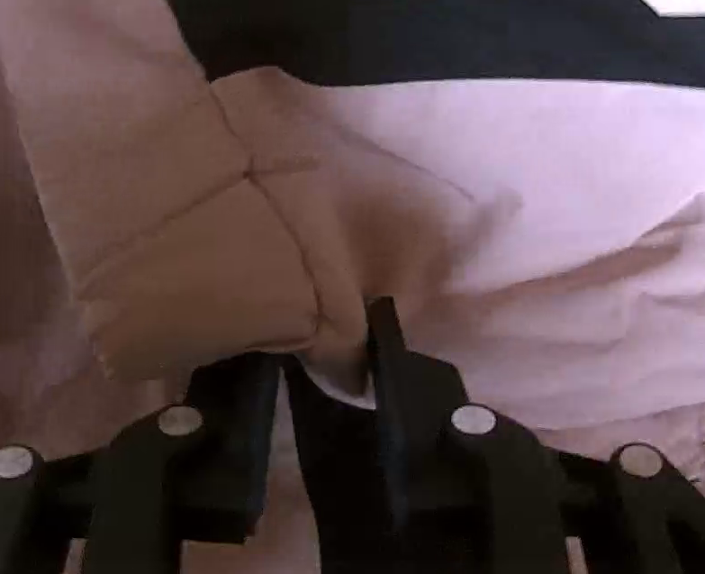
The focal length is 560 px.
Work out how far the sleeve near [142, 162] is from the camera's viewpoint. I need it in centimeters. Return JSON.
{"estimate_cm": 9.2}
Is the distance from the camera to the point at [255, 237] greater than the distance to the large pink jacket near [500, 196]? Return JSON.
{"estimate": false}
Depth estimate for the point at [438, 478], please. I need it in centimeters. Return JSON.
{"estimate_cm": 7.3}
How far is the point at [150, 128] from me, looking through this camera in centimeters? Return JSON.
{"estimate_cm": 9.3}
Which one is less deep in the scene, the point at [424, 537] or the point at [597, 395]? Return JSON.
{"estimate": "point at [424, 537]"}
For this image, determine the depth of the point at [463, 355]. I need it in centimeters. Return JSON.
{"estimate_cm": 12.4}
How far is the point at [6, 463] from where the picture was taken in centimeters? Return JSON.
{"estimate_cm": 6.5}
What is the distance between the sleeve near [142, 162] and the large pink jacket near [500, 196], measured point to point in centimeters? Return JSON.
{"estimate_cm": 8.2}
